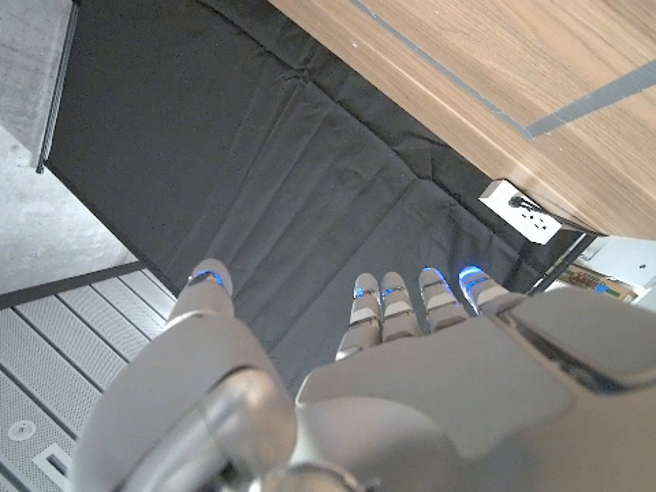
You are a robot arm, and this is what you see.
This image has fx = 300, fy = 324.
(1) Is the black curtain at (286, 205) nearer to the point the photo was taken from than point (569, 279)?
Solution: yep
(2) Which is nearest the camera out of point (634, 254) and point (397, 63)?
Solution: point (397, 63)
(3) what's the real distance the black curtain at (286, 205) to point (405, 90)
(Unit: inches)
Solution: approx. 17.2 inches
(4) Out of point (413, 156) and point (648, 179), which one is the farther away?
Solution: point (413, 156)
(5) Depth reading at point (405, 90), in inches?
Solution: approx. 23.7 inches
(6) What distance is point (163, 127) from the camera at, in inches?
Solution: approx. 38.3 inches
